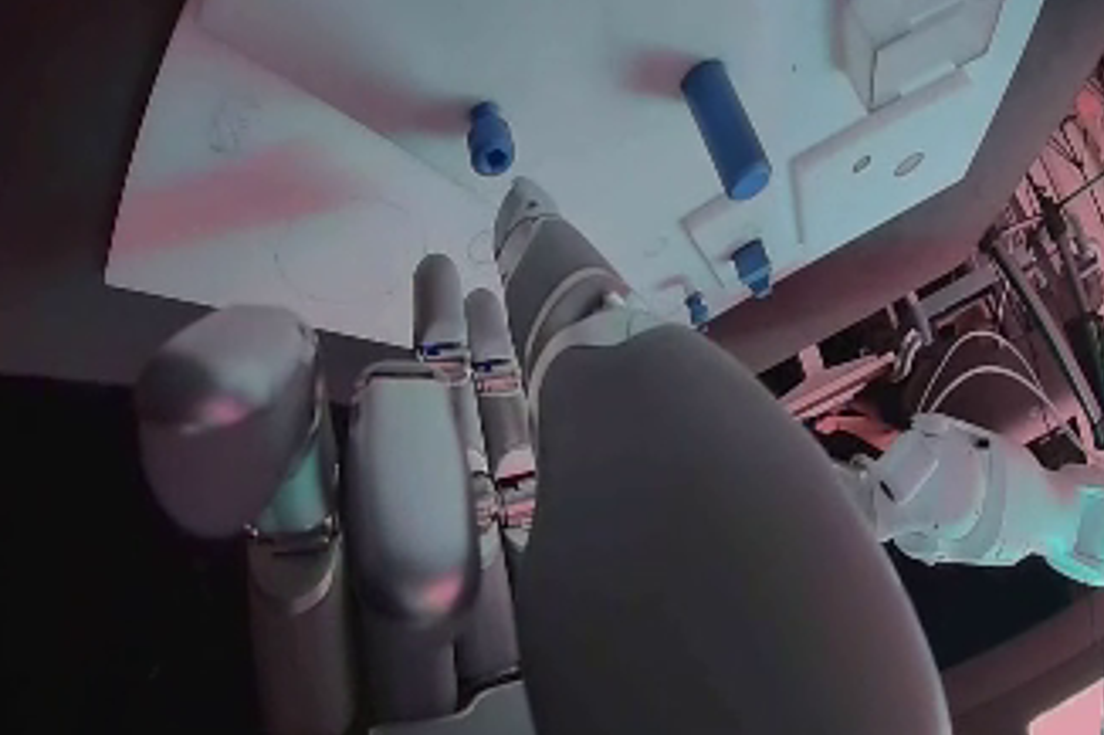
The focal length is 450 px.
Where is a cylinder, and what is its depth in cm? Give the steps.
Pixel: (733, 147)
Opposite edges: (700, 67), (754, 195)
Size in the image = √((754 − 700)² + (195 − 67)²) = 139 px
Physical size ≈ 4.1 cm
Depth = focal length × physical size ÷ size in the image = 450 × 4.1 ÷ 139 = 13.3 cm
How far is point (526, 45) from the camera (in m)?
0.117
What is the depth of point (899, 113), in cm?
19.3
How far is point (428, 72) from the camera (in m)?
0.111
